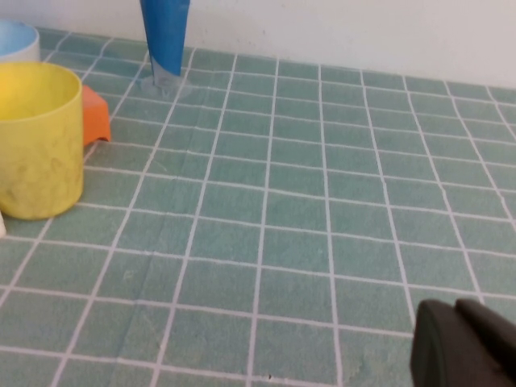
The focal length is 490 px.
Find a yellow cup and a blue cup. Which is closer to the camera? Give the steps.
Yellow cup: at (36, 137), depth ≈ 29.3 cm
Blue cup: at (14, 41), depth ≈ 38.4 cm
Depths: 29.3 < 38.4
Closer: yellow cup
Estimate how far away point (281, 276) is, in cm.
32.5
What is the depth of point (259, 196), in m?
0.38
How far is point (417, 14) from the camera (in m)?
0.53
